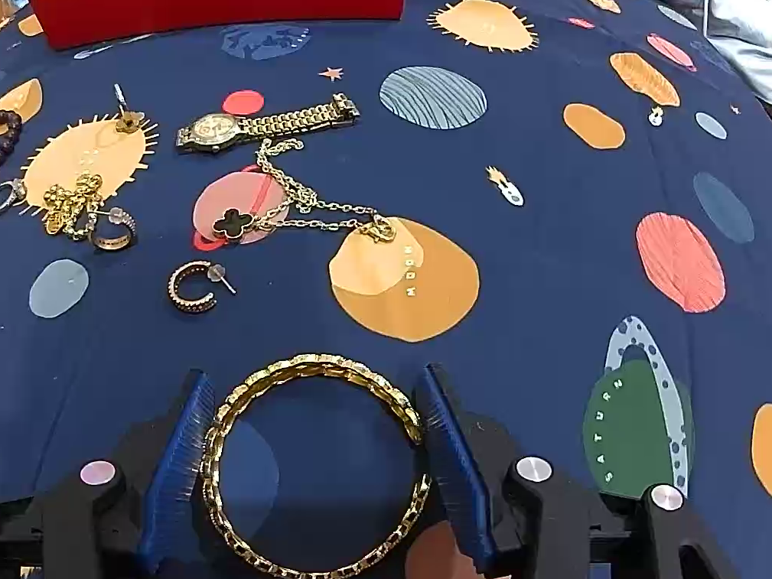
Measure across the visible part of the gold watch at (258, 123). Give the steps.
True span ≈ 7.8 cm
Endpoints: (176, 140), (354, 104)
Span in the image = sqrt((354 - 176)^2 + (140 - 104)^2) = 182 px
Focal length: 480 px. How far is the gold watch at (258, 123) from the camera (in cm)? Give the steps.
Distance = focal length * true span / span in the image = 480 * 7.8 / 182 = 20.6 cm
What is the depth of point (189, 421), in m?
0.10
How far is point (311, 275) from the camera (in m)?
0.15
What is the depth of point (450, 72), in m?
0.22
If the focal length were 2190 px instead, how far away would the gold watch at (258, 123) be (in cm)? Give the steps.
Distance = focal length * true span / span in the image = 2190 * 7.8 / 182 = 93.9 cm
